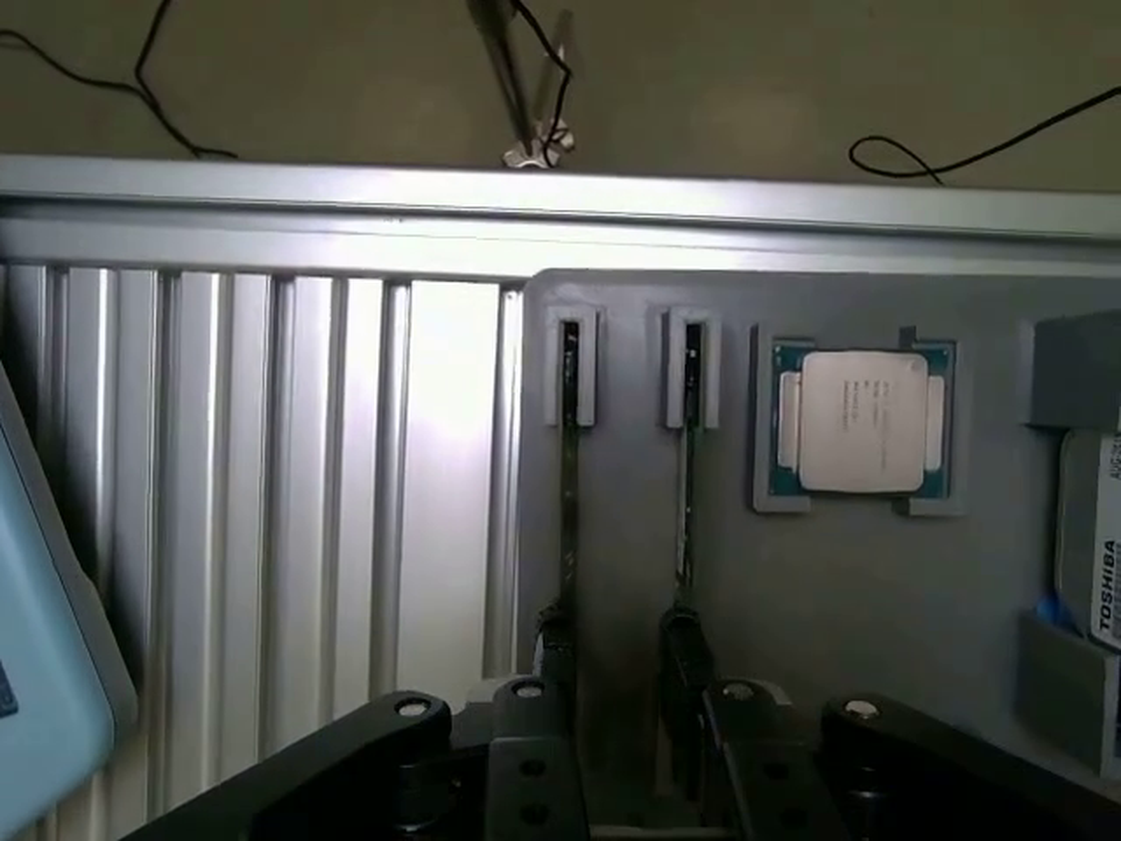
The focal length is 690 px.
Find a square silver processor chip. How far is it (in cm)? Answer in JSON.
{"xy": [862, 402], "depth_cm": 20.3}
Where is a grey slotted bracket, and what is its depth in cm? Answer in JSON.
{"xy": [678, 316], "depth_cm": 19.6}
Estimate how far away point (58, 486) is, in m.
0.237
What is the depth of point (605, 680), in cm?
22.2
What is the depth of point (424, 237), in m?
0.229
